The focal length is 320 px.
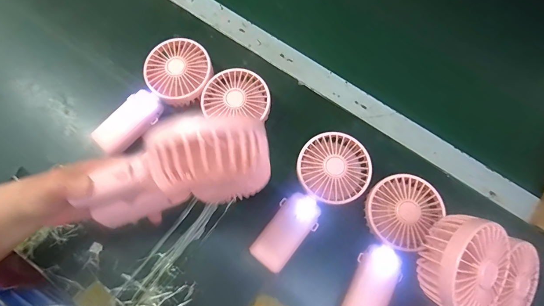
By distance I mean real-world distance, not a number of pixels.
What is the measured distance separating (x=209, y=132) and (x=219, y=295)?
25.8 cm

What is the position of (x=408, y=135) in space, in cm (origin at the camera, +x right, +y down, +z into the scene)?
(19.0, -2.4, 44.9)

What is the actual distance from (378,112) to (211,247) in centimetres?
29.4

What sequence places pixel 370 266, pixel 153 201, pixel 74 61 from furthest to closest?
pixel 74 61 > pixel 370 266 > pixel 153 201

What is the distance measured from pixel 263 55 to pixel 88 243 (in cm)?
34.4

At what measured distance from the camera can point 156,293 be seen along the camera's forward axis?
37.7cm

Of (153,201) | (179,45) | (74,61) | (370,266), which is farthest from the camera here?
(74,61)

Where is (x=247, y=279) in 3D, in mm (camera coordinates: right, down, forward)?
(-30, 156, 394)

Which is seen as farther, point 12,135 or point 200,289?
point 12,135

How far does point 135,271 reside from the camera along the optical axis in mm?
383

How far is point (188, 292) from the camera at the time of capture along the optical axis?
1.250 feet

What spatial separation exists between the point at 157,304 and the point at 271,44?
0.382 m

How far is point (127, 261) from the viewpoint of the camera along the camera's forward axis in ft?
1.270

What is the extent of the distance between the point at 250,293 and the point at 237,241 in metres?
0.062

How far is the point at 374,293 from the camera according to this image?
1.189ft

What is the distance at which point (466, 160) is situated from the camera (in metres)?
0.441

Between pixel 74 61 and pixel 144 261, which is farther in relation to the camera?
pixel 74 61

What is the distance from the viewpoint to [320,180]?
38.4 cm

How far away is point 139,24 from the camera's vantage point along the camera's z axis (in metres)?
0.497

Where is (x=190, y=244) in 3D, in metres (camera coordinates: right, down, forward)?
(-0.101, 0.114, 0.396)

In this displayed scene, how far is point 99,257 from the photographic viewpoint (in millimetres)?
387

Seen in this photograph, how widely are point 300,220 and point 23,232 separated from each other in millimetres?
286
